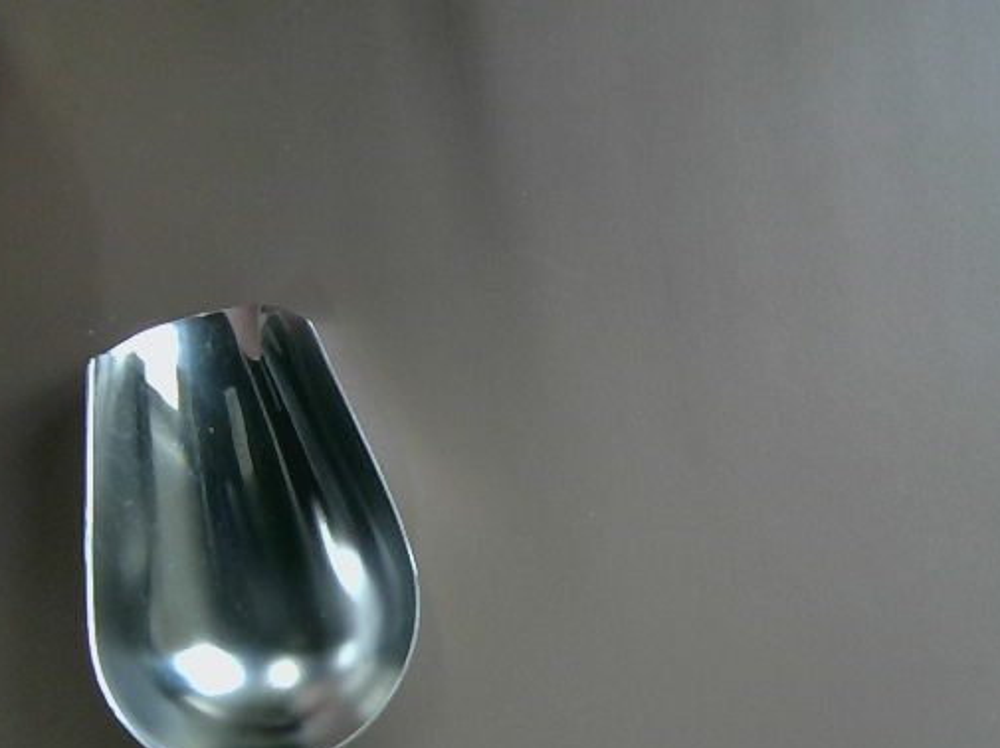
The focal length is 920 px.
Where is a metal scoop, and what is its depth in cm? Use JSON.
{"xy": [252, 584], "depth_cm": 29.1}
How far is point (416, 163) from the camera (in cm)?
31.1
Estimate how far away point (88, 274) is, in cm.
29.9
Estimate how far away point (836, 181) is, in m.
0.329
